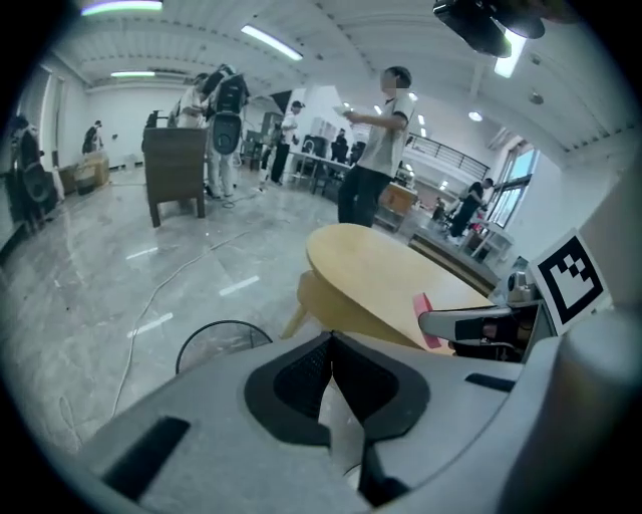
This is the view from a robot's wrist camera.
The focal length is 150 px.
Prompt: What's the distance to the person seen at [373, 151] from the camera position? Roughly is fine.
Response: 95cm.

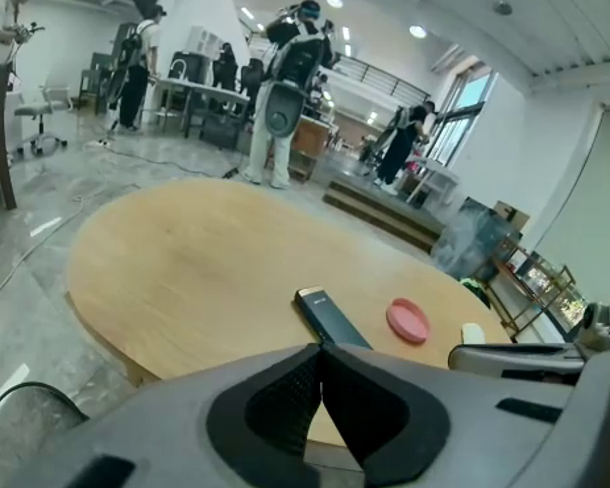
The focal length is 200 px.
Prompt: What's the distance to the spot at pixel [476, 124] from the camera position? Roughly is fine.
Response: 263cm.

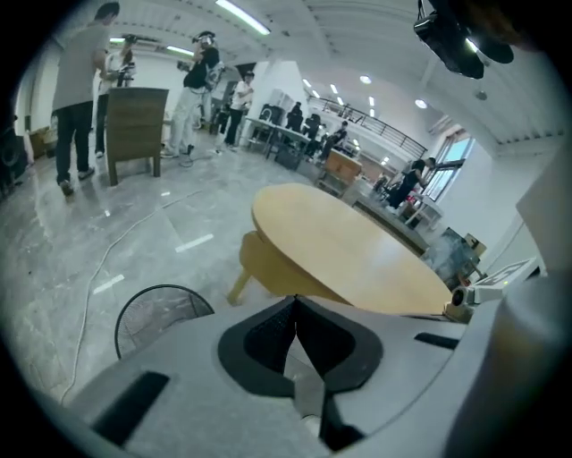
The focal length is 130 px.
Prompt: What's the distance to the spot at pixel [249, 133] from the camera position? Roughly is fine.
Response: 313cm.

